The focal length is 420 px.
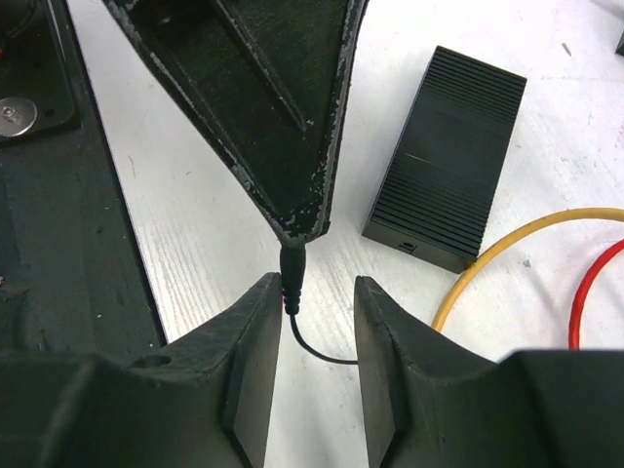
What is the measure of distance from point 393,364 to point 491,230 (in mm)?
224

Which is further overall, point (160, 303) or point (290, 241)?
point (160, 303)

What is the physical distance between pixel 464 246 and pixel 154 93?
22.8 cm

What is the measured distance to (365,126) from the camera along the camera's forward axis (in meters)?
0.291

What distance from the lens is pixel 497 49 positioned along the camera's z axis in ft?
1.046

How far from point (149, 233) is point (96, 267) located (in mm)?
36

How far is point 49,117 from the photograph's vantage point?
27.6 cm

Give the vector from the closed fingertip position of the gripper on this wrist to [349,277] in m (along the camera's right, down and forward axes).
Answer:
(0.021, 0.008, 0.108)

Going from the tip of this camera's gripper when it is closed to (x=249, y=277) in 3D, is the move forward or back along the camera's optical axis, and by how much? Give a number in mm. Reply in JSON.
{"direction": "forward", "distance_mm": 106}

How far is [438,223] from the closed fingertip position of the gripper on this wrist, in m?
0.119

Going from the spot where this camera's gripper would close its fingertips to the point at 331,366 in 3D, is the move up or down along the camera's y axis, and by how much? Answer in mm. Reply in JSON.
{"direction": "down", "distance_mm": 57}

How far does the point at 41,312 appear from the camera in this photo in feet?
0.796

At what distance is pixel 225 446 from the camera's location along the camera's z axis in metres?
0.064

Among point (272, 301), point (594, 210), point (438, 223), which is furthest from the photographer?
point (438, 223)

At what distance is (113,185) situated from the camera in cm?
27.0

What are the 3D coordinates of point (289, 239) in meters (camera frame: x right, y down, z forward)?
(-0.007, 0.002, 0.133)

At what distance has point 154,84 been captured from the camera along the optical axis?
29.6 cm

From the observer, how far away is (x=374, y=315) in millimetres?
102

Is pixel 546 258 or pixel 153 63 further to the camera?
pixel 546 258

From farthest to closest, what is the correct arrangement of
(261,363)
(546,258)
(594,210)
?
(546,258) > (594,210) > (261,363)

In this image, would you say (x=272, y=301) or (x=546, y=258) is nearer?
(x=272, y=301)

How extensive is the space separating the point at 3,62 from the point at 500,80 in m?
0.333

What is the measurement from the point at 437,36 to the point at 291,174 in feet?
0.842

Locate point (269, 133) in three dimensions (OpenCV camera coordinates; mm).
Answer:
(-12, -29, 122)

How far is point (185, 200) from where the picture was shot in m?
0.269

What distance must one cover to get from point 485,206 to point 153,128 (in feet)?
0.716

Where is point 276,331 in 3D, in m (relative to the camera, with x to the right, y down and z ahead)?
(-0.010, 0.028, 0.122)
